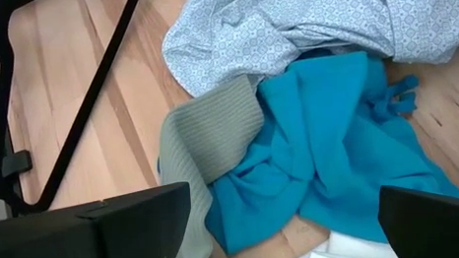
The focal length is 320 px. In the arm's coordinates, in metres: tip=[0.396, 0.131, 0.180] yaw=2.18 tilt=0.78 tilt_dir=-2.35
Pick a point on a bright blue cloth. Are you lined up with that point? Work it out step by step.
Bright blue cloth: pixel (318, 152)
Where the gripper would land if lowered vertically: (306, 248)
Error right in the image ≈ 0.015 m
Error up in the image ≈ 0.071 m
Image right, in the arm's axes = (cos(yaw), sin(yaw)) = (cos(2.18), sin(2.18)) = (-0.572, 0.820)
Image up, in the arm's axes = (-sin(yaw), cos(yaw)) = (-0.820, -0.572)
Move = error right · image right + error up · image up = 0.015 · (-0.572, 0.820) + 0.071 · (-0.820, -0.572) = (-0.067, -0.028) m
New position = tip + move = (0.396, 0.131) + (-0.067, -0.028) = (0.329, 0.103) m
Distance to move = √((-0.067)² + (-0.028)²) = 0.073 m
Lined up (within 0.02 m)? 0.073 ≥ 0.02, so no
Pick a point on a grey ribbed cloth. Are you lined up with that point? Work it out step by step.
Grey ribbed cloth: pixel (201, 161)
Where the gripper would land if lowered vertically: (306, 248)
Error right in the image ≈ -0.093 m
Error up in the image ≈ 0.077 m
Image right, in the arm's axes = (cos(yaw), sin(yaw)) = (cos(2.18), sin(2.18)) = (-0.572, 0.820)
Image up, in the arm's axes = (-sin(yaw), cos(yaw)) = (-0.820, -0.572)
Move = error right · image right + error up · image up = -0.093 · (-0.572, 0.820) + 0.077 · (-0.820, -0.572) = (-0.010, -0.120) m
New position = tip + move = (0.396, 0.131) + (-0.010, -0.120) = (0.386, 0.011) m
Distance to move = √((-0.010)² + (-0.120)²) = 0.120 m
Lined up (within 0.02 m)? 0.120 ≥ 0.02, so no
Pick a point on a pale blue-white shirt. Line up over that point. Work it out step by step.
Pale blue-white shirt: pixel (353, 14)
Where the gripper would land if lowered vertically: (306, 248)
Error right in the image ≈ 0.042 m
Error up in the image ≈ 0.132 m
Image right, in the arm's axes = (cos(yaw), sin(yaw)) = (cos(2.18), sin(2.18)) = (-0.572, 0.820)
Image up, in the arm's axes = (-sin(yaw), cos(yaw)) = (-0.820, -0.572)
Move = error right · image right + error up · image up = 0.042 · (-0.572, 0.820) + 0.132 · (-0.820, -0.572) = (-0.132, -0.041) m
New position = tip + move = (0.396, 0.131) + (-0.132, -0.041) = (0.264, 0.090) m
Distance to move = √((-0.132)² + (-0.041)²) = 0.138 m
Lined up before the move (within 0.02 m)? 0.138 ≥ 0.02, so no
